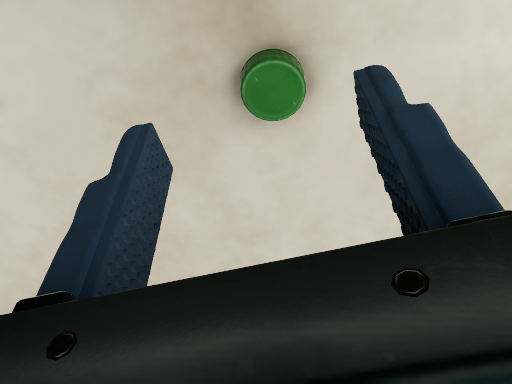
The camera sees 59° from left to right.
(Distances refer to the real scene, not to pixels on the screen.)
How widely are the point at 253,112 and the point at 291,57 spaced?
3.8 centimetres

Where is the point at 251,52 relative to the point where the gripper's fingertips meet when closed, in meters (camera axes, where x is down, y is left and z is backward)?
(-0.058, 0.003, -0.112)

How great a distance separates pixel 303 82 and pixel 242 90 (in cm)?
3.5

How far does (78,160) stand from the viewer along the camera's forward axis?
0.302 meters

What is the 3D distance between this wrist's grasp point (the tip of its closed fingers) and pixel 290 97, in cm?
11.5

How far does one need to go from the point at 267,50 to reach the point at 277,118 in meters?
0.039

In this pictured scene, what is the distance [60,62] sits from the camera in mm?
265

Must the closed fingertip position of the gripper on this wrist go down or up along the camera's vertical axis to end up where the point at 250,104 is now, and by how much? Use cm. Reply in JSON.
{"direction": "up", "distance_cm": 2.8}

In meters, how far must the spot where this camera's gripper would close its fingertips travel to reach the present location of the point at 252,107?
0.115

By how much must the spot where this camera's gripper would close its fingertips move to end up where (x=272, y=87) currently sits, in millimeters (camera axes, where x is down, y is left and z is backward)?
(-36, -9, -106)

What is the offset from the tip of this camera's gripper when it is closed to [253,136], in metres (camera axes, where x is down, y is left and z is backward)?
(-0.013, 0.002, -0.142)

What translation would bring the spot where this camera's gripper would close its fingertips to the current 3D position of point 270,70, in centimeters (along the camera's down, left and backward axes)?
(-4.5, -0.8, -10.0)

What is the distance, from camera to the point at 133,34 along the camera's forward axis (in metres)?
0.257

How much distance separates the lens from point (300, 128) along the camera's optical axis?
29.1 cm

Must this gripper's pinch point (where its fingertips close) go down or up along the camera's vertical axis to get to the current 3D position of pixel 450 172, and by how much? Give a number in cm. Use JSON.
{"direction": "down", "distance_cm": 1.9}

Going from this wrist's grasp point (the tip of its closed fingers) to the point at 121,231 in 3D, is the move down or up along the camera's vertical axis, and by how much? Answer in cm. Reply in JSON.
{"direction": "down", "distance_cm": 3.3}

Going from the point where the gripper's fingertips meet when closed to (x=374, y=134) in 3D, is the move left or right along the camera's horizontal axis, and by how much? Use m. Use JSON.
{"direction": "right", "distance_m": 0.031}

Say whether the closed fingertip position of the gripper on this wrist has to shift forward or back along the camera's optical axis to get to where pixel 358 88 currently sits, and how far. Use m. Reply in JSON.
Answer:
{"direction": "back", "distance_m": 0.018}

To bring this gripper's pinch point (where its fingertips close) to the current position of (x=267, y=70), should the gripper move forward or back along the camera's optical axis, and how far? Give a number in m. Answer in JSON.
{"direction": "forward", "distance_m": 0.100}

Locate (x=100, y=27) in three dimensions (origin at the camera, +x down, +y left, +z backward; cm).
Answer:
(-9.3, 8.8, -25.5)
